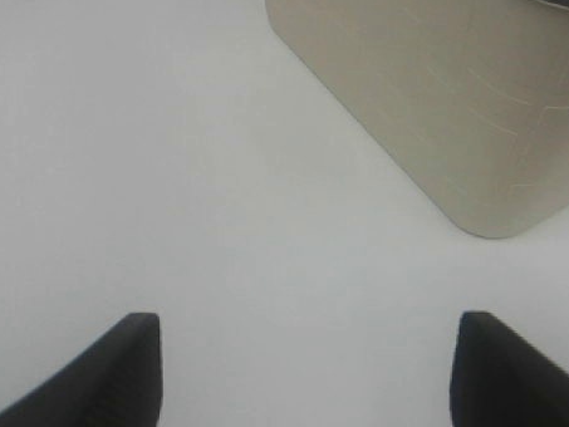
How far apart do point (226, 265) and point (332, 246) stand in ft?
0.234

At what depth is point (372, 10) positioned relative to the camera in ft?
1.285

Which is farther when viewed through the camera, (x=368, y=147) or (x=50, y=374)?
(x=368, y=147)

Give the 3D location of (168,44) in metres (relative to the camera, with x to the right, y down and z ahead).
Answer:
(-0.104, -0.152, 0.566)

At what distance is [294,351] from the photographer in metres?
0.376

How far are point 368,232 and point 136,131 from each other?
0.665ft

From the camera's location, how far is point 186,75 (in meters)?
0.538

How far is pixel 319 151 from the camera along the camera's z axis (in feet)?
1.564

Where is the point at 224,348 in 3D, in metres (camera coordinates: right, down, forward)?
(-0.036, 0.080, 0.378)

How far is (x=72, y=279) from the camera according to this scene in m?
0.412

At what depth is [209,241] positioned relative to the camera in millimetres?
427

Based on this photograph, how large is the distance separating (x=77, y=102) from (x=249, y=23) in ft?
0.570

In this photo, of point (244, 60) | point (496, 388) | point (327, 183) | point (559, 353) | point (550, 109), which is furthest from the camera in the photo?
point (244, 60)

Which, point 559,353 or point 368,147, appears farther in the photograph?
point 368,147

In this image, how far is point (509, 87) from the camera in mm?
307

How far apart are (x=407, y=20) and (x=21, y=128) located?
0.314 metres

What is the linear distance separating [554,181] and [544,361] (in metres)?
0.307

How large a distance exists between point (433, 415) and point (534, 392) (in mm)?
281

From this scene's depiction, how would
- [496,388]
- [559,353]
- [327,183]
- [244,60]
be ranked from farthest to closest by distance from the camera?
1. [244,60]
2. [327,183]
3. [559,353]
4. [496,388]

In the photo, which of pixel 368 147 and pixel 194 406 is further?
pixel 368 147

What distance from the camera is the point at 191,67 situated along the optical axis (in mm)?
545

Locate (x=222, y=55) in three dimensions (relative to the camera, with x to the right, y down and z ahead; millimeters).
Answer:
(-54, -139, 554)

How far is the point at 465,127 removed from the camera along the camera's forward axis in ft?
1.168
